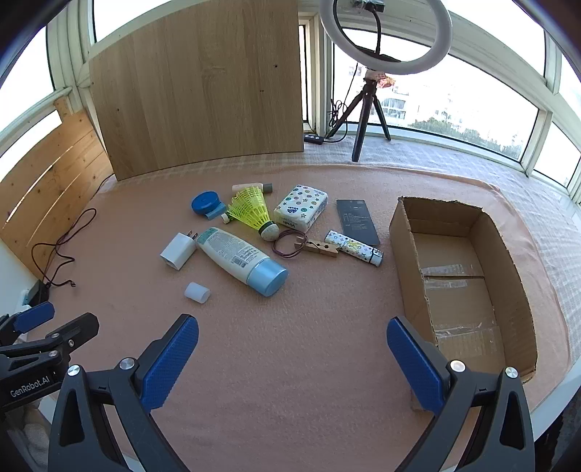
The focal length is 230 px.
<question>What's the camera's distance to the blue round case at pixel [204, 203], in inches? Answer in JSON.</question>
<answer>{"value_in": 13.7}</answer>
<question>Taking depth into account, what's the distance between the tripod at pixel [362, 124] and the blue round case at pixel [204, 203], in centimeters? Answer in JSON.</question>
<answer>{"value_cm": 35.8}</answer>
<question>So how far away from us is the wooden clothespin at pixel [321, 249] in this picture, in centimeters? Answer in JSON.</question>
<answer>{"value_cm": 28.9}</answer>
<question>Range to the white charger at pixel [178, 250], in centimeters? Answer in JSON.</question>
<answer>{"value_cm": 28.7}</answer>
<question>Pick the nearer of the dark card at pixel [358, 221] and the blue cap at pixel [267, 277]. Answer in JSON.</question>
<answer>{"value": "blue cap"}</answer>
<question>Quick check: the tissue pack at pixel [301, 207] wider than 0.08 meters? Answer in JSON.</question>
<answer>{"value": false}</answer>
